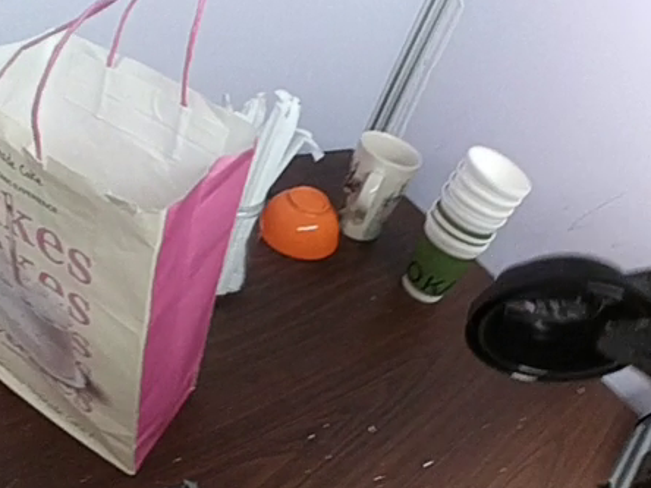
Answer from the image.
Comparing how far the surface at x=326, y=287 and the surface at x=106, y=16 are from the camera, the farther is the surface at x=326, y=287.
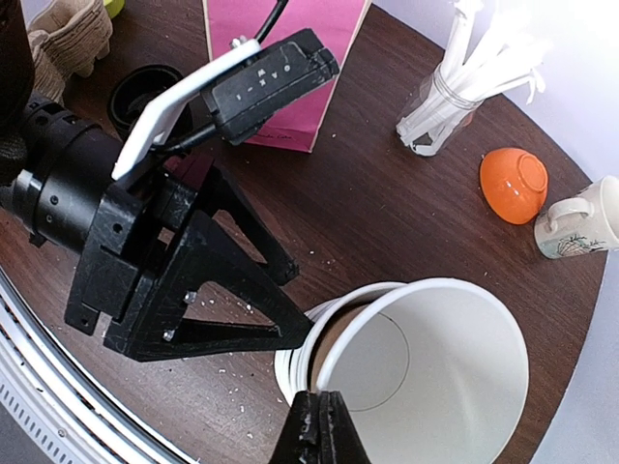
Comparing how far the surface at x=449, y=262 and the surface at x=296, y=28 are from the camera, the farther is the surface at x=449, y=262.
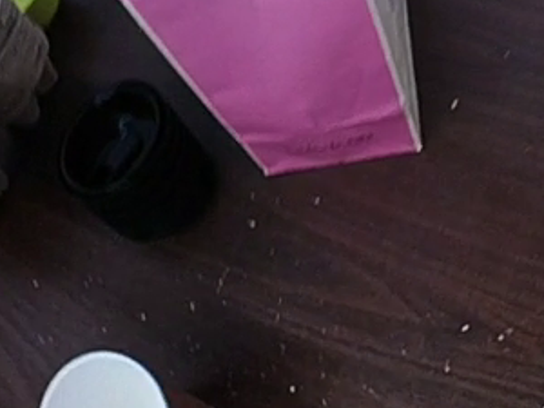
Comparing how far the surface at x=517, y=227 and the surface at x=124, y=407 are from the camera, the farther is the surface at x=517, y=227.
